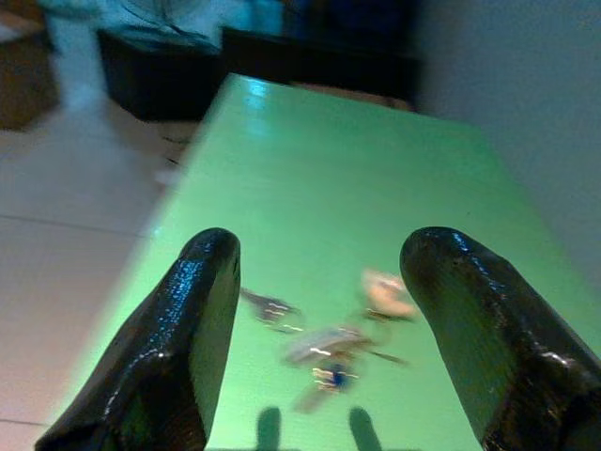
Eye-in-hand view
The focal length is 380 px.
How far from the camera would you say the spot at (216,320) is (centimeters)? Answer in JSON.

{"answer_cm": 7.6}

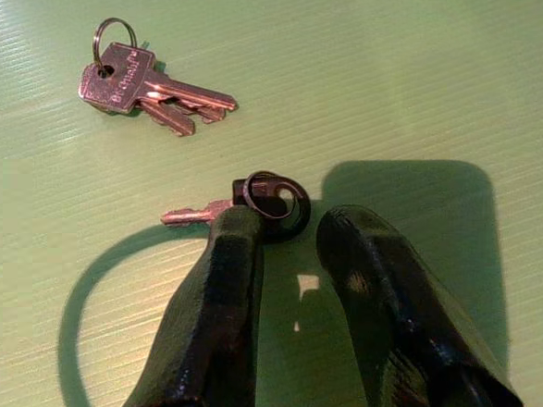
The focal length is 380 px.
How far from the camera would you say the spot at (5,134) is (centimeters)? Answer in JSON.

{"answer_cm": 13.6}

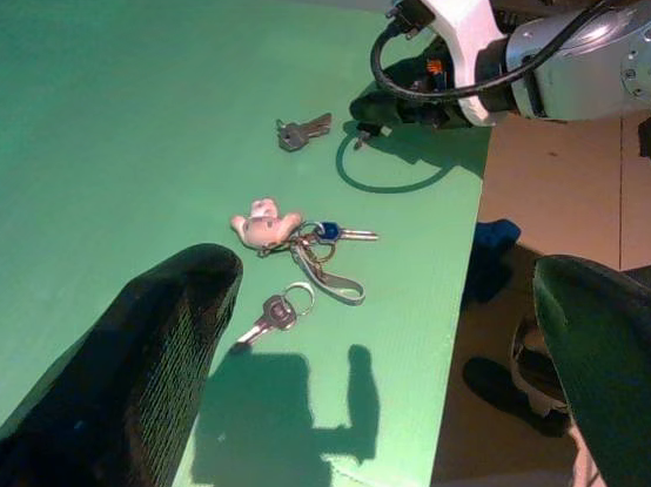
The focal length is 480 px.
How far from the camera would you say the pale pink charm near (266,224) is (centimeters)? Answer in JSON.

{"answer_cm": 33.9}

